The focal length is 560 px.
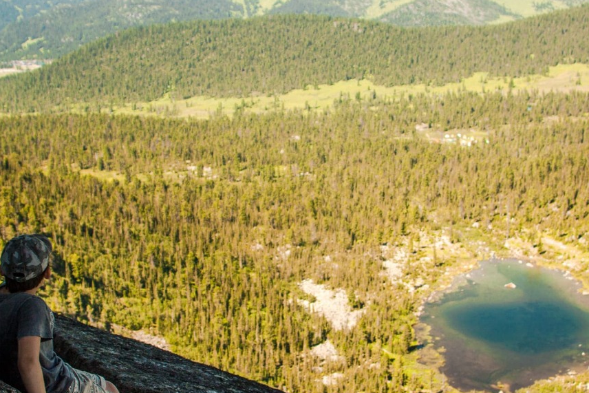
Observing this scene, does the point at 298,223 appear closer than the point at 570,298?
No

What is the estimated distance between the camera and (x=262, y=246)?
233ft

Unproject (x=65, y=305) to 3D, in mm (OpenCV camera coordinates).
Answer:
(-20869, 9931, 50952)

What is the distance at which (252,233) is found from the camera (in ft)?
242

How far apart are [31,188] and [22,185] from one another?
129 centimetres

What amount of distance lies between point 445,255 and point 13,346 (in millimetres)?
68257

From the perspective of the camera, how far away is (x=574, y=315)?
56.1m

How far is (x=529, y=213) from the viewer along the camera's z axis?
79343 millimetres

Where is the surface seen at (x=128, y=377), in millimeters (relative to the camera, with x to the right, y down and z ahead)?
(-2549, 2775, 8552)

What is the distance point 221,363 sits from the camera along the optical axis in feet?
147

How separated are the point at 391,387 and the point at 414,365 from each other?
5.60 m

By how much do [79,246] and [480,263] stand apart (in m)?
47.3

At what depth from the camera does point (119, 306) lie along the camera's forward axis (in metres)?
52.7

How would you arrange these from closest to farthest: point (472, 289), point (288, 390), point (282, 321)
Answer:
point (288, 390)
point (282, 321)
point (472, 289)

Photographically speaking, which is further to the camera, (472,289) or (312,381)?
(472,289)

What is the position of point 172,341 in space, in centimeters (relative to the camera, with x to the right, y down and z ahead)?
(-1050, 1242, 4797)

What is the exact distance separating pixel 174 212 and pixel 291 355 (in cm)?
3679

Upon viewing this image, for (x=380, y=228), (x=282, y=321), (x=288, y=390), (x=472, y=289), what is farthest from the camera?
(x=380, y=228)

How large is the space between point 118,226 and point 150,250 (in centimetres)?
895

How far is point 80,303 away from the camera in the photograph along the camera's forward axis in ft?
167

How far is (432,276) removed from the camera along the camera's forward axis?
64.1 meters

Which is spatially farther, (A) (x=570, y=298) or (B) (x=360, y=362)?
(A) (x=570, y=298)

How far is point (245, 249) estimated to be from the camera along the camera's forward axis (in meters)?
68.4
